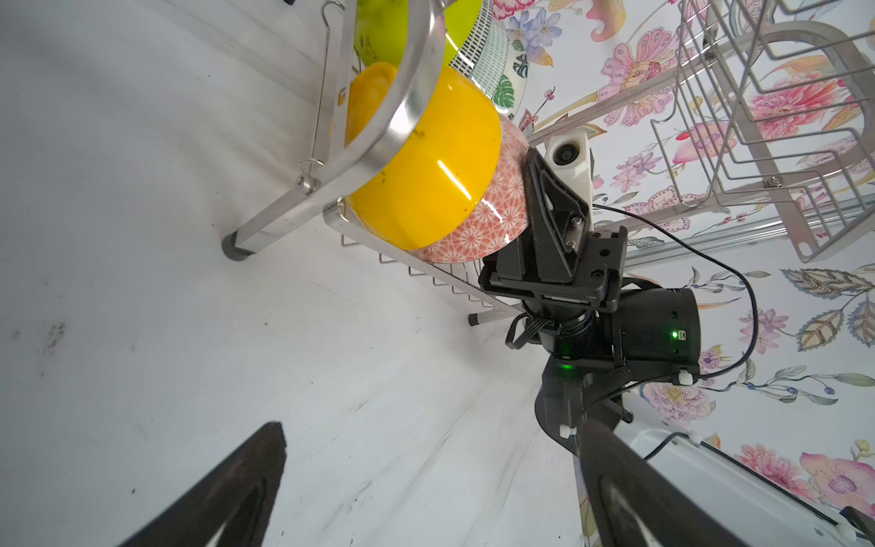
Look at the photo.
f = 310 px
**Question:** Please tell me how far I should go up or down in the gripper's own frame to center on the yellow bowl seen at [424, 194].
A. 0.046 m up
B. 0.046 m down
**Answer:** A.

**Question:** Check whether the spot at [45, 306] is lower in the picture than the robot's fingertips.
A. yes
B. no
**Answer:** B.

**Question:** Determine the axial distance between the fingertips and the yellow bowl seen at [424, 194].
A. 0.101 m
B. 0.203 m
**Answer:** A.

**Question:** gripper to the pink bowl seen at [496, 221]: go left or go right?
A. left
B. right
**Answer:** B.

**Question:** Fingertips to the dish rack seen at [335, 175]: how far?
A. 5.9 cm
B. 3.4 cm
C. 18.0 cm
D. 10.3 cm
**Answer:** D.

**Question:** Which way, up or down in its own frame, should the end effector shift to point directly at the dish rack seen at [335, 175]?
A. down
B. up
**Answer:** B.

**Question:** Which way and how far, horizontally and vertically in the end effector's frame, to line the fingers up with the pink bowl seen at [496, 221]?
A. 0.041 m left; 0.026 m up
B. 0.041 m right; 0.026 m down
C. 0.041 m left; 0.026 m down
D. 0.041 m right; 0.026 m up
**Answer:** D.

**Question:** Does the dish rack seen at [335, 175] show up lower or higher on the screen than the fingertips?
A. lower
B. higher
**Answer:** B.

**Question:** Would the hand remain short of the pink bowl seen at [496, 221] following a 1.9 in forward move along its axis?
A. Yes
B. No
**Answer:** A.

